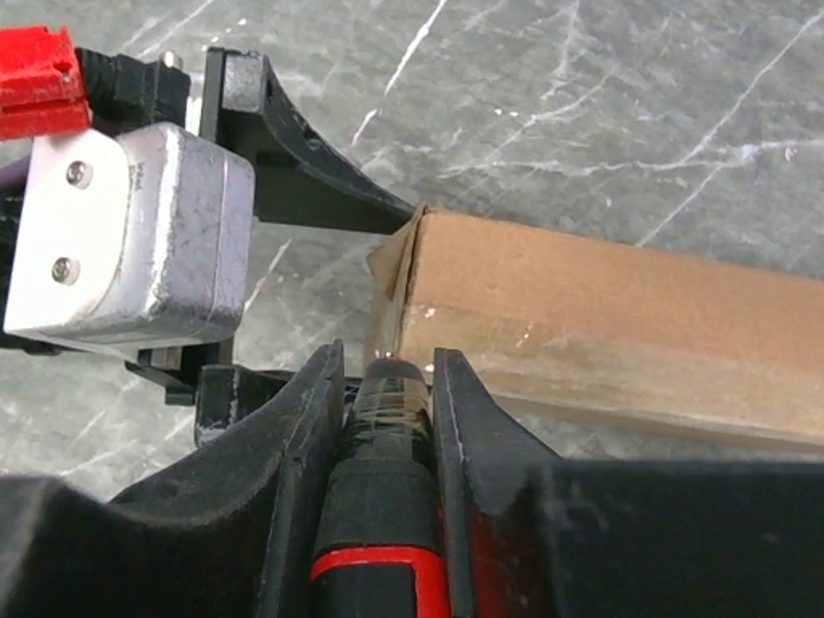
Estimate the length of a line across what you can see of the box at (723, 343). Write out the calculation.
Physical size ≈ 6.5 cm
Edges: (706, 438), (737, 267)
Size in pixels = √((737 − 706)² + (438 − 267)²) = 174 px
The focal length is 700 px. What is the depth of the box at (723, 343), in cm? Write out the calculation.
Depth = focal length × physical size / size in pixels = 700 × 6.5 / 174 = 26.1 cm
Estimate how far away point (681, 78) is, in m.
0.48
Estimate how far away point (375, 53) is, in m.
0.45
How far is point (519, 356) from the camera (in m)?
0.25
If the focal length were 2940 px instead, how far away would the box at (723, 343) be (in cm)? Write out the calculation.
Depth = focal length × physical size / size in pixels = 2940 × 6.5 / 174 = 109.8 cm
